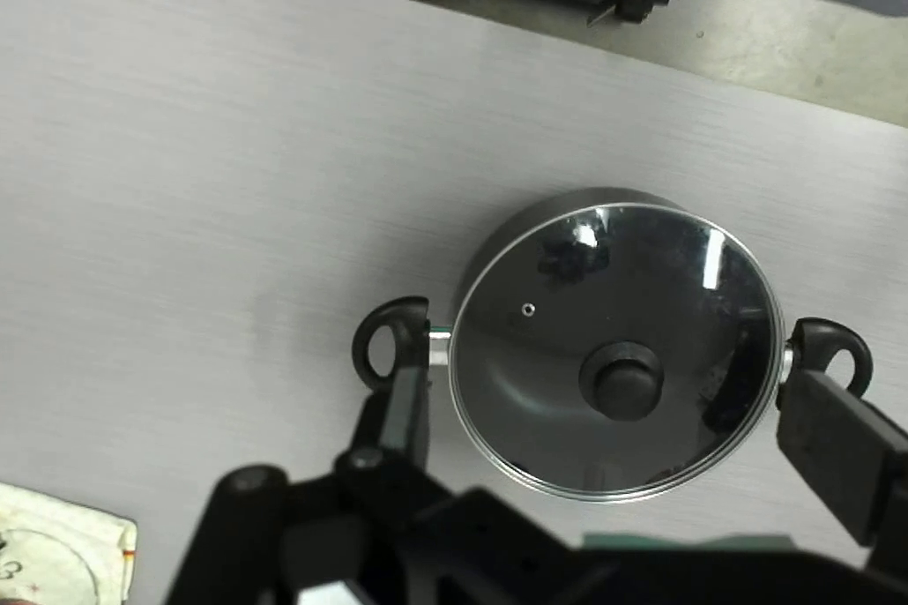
<question>Can you estimate how wide the dark round knob at <622, 371> actually is?
a: 84 mm
b: 59 mm</question>
<answer>b: 59 mm</answer>
<question>depth of the dark round knob at <622, 371>
a: 872 mm
b: 460 mm</question>
<answer>b: 460 mm</answer>
